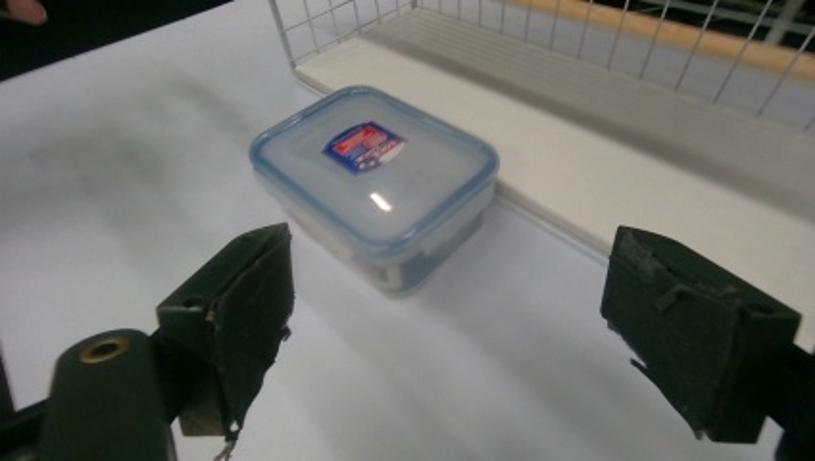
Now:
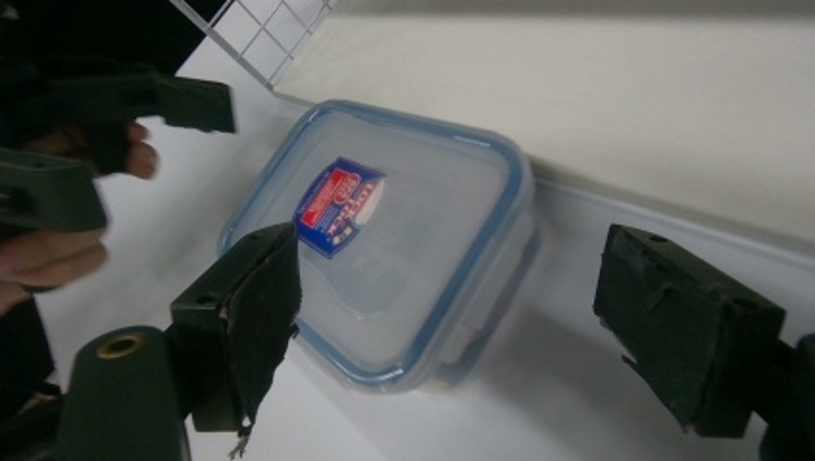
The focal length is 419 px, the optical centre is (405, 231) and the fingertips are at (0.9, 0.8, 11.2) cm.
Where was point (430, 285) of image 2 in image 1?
[424, 205]
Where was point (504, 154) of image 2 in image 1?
[487, 153]
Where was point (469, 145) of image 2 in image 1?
[466, 142]
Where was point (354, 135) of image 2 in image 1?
[384, 112]
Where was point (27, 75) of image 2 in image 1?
out of view
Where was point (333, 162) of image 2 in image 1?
[366, 122]
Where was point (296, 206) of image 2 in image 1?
[331, 139]
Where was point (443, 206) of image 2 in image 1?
[441, 168]
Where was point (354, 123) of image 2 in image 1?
[384, 106]
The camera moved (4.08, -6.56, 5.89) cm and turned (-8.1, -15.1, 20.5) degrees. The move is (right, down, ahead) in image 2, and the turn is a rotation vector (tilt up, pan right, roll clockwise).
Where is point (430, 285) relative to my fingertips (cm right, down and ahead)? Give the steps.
In image 1: (424, 205)
Lens distortion: small
With the camera's turn undone = (424, 205) rotated by (8.1, 15.1, -20.5) degrees = (516, 117)
Disparity in y = 117 - 285 = -168 px
Pixels from centre = 117 - 231 = -114 px
Depth = (focal length · move down - pixels from centre · move ahead) / disparity = (419 · (-6.56) - (-114) · 5.89) / (-168) = (-2748.64 - (-671.46)) / (-168) = -2077.18 / (-168) = 12.4 cm
Right of the camera = (x - centre x) · depth / focal length = (430 - 405) · 12.4 / 419 = 0.7 cm
Down from the camera = (y - centre y) · depth / focal length = (285 - 231) · 12.4 / 419 = 1.6 cm
Offset = (right, down, depth) - fingertips = (0.7, 1.6, 12.4) - (0.9, 0.8, 11.2) = (-0.2, 0.8, 1.2) cm
Between the fingers? maybe
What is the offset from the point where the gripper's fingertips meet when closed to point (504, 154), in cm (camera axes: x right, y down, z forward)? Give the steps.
In image 1: (487, 153)
Lens distortion: small
With the camera's turn undone = (487, 153) rotated by (8.1, 15.1, -20.5) degrees = (565, 32)
Disparity in y = 32 - 154 = -122 px
Pixels from centre = 32 - 231 = -199 px
Depth = (focal length · move down - pixels from centre · move ahead) / disparity = (419 · (-6.56) - (-199) · 5.89) / (-122) = (-2748.64 - (-1172.11)) / (-122) = -1576.53 / (-122) = 12.9 cm
Right of the camera = (x - centre x) · depth / focal length = (504 - 405) · 12.9 / 419 = 3.0 cm
Down from the camera = (y - centre y) · depth / focal length = (154 - 231) · 12.9 / 419 = -2.4 cm
Offset = (right, down, depth) - fingertips = (3.0, -2.4, 12.9) - (0.9, 0.8, 11.2) = (2.1, -3.2, 1.7) cm
Between the fingers? no
